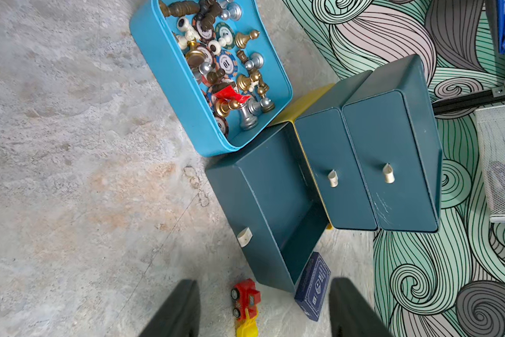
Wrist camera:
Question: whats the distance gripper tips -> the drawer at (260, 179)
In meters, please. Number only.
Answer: 0.321

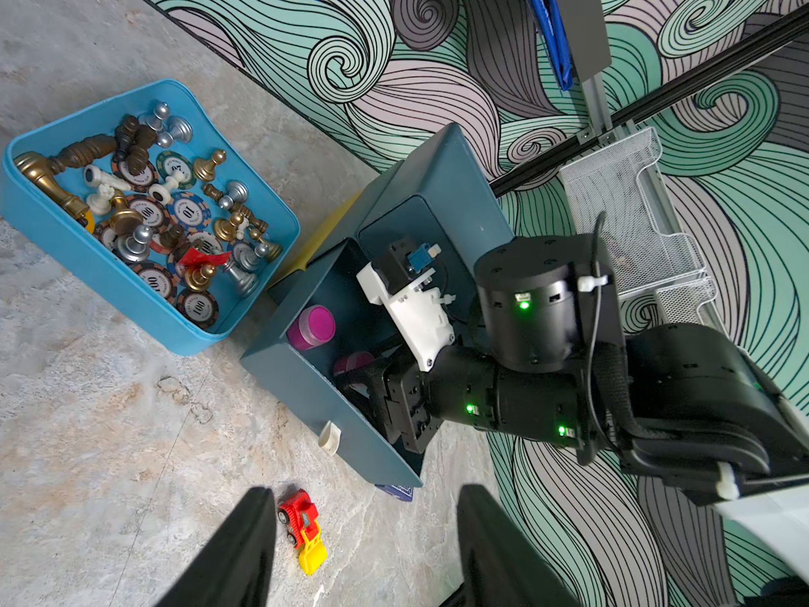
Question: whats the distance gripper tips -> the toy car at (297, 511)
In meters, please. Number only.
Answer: 0.283

